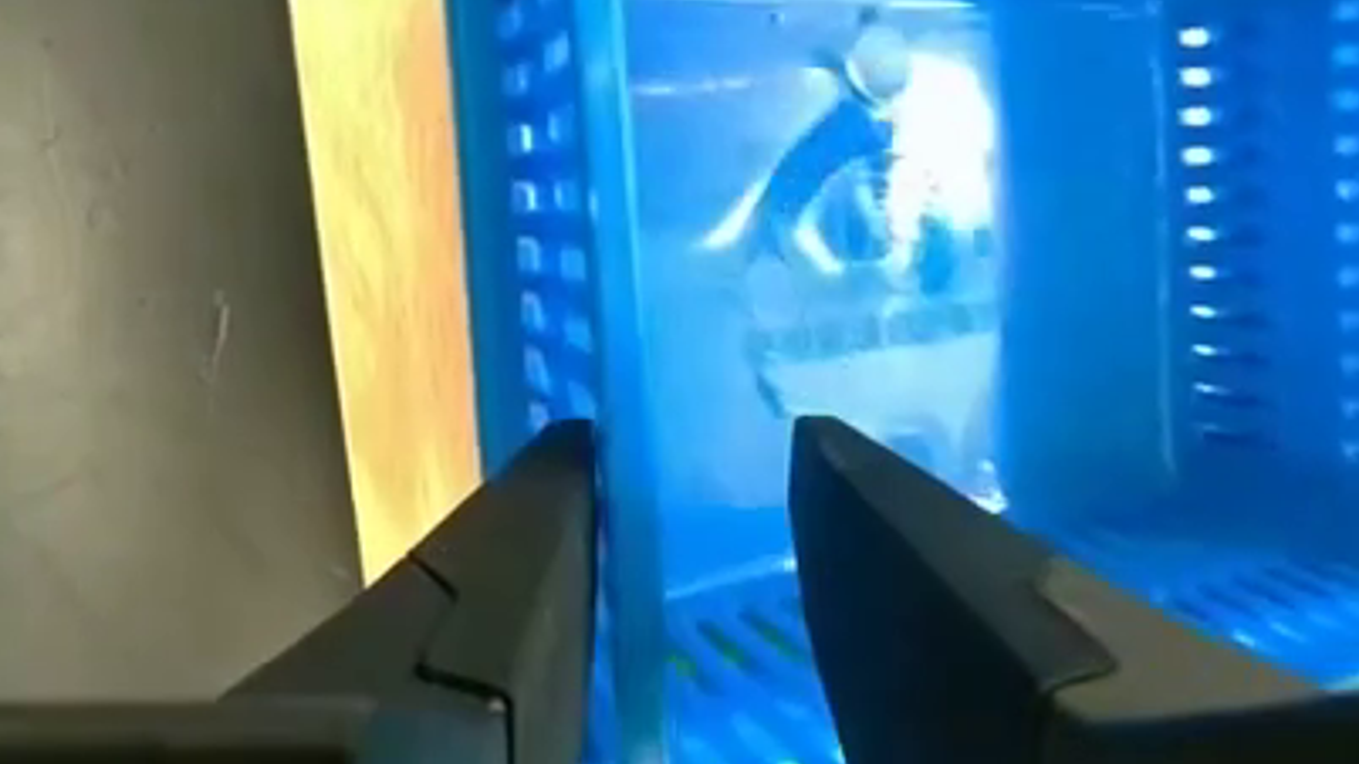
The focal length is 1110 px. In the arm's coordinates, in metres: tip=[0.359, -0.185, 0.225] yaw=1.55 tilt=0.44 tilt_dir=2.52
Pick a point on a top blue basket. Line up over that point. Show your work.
Top blue basket: at (1066, 197)
Going straight down, the gripper lands at: (456, 363)
Error right in the picture ~ 0.115 m
Error up in the picture ~ 0.041 m
Picture right, in the arm's axes = (cos(yaw), sin(yaw)) = (cos(1.55), sin(1.55)) = (0.021, 1.000)
Picture up, in the arm's axes = (-sin(yaw), cos(yaw)) = (-1.000, 0.021)
Move = error right * picture right + error up * picture up = 0.115 * (0.021, 1.000) + 0.041 * (-1.000, 0.021) = (-0.039, 0.116) m
Target = tip + move = (0.359, -0.185) + (-0.039, 0.116) = (0.320, -0.069) m
Distance to move = sqrt((-0.039)**2 + 0.116**2) = 0.122 m
Already lined up (within 0.02 m)? 0.122 >= 0.02, so no
